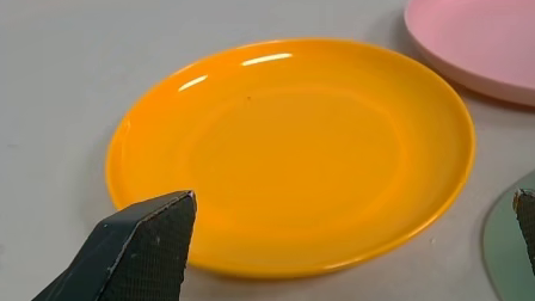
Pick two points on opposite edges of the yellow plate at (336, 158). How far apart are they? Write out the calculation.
Actual size ≈ 19.1 cm
Edges: (108, 158), (472, 158)
Apparent size = 472 − 108 = 364 px
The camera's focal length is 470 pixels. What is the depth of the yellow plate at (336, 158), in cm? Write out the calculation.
Depth = focal length × actual size / apparent size = 470 × 19.1 / 364 = 24.7 cm
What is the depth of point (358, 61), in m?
0.317
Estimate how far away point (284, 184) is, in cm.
24.8
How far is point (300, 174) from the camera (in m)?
0.253
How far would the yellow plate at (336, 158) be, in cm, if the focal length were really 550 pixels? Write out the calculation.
Depth = focal length × actual size / apparent size = 550 × 19.1 / 364 = 28.9 cm
